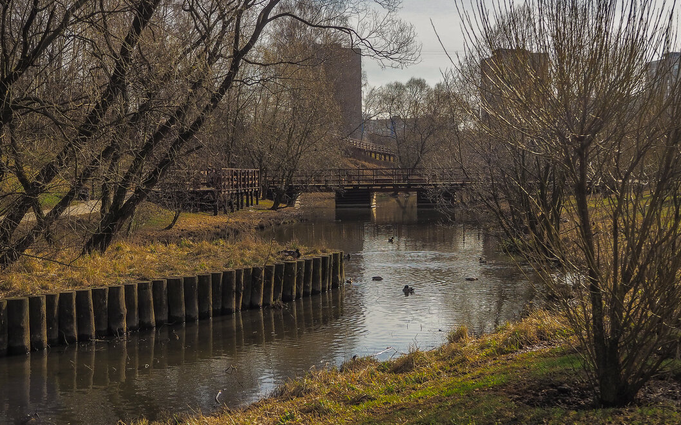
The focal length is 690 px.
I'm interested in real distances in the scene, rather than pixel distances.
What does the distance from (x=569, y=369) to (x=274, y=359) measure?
631 centimetres

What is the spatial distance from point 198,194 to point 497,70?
29.3 meters

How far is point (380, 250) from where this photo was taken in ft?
91.7

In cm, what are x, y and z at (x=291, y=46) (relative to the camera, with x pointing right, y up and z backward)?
(-237, 804, -3348)

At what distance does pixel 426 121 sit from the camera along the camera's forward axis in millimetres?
67434

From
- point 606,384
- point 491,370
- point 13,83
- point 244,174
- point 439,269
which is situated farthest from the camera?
point 244,174

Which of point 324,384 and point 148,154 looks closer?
point 324,384

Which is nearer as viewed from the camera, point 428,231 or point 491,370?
point 491,370

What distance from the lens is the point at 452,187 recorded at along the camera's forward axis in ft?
107

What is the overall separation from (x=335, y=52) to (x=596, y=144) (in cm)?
2005

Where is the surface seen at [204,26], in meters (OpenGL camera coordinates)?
(-3.27, 4.46, -16.57)

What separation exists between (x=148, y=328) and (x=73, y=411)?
4.79 m

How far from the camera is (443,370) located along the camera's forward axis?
929 cm

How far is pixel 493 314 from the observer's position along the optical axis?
15.6 meters

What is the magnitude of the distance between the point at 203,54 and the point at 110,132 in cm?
360

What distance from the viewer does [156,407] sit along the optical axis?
9.86 meters

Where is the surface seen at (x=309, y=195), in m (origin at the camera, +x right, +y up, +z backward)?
(-2.60, 1.48, -58.44)

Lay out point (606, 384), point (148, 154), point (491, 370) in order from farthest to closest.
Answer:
point (148, 154) → point (491, 370) → point (606, 384)

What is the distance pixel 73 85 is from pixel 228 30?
599cm

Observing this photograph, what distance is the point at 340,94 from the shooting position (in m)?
67.3

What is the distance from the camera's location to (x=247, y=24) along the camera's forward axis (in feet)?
66.1

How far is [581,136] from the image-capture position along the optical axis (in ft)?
19.9

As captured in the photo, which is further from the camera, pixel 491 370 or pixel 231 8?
pixel 231 8
